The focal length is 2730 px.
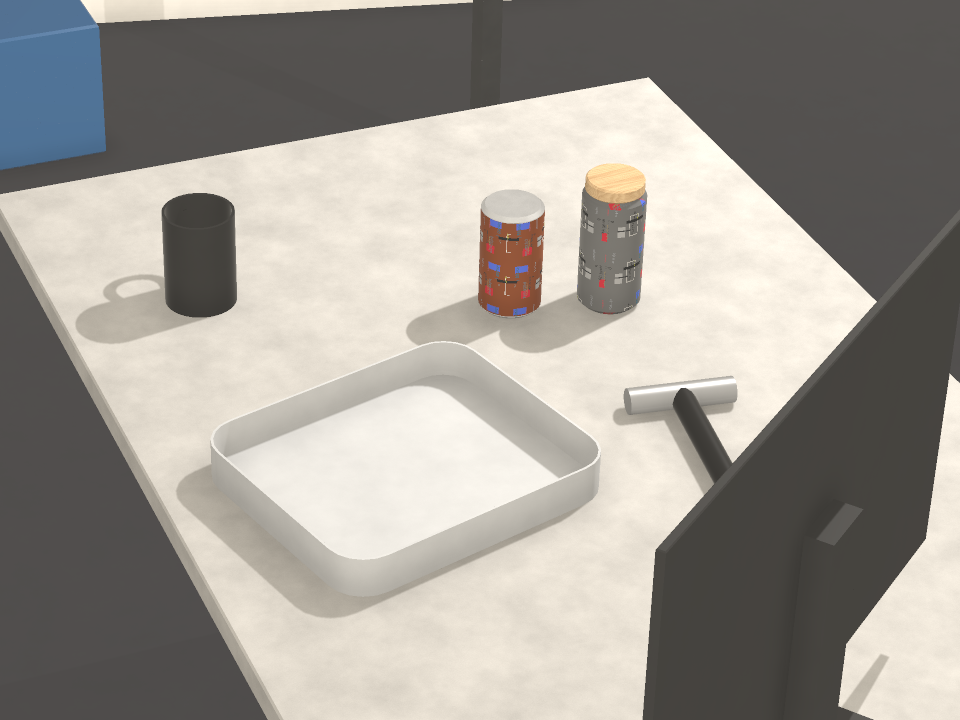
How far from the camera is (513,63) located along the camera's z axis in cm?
492.4

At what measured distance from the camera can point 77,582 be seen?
363.1cm

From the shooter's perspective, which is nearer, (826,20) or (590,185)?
(590,185)

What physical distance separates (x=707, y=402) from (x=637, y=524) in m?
0.207

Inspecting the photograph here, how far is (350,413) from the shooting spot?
2.688 metres

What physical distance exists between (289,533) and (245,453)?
0.522 feet

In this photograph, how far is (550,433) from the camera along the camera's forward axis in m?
2.652

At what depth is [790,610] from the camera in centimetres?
211.1

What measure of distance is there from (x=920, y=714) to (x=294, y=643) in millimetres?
546

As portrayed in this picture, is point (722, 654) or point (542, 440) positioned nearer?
point (722, 654)

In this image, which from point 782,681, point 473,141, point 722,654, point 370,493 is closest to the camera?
point 722,654

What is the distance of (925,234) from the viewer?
445.2cm

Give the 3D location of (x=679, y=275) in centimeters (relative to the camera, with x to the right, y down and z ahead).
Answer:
(21.4, -9.1, 292.8)

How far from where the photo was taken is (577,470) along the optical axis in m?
2.550

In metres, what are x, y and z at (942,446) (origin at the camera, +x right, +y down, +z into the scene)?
(0.453, 0.085, 2.672)

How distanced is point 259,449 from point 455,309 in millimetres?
325

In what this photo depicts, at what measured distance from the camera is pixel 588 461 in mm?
2613
